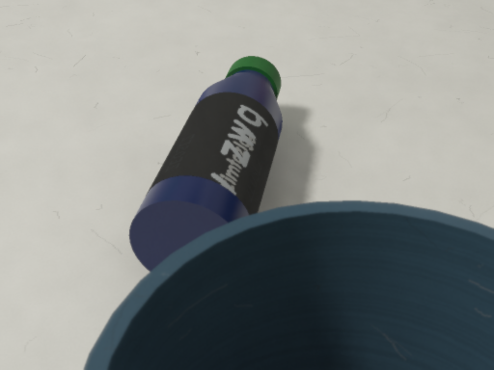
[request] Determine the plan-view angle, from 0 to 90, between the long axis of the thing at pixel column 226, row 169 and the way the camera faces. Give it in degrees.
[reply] 10°.
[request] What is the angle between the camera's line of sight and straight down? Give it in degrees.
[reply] 53°.
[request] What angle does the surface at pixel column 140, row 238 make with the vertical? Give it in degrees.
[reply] 0°.
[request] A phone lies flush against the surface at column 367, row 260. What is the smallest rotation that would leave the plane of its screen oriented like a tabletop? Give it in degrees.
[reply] 90°.
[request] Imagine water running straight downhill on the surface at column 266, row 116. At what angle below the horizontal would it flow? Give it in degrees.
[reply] 49°.
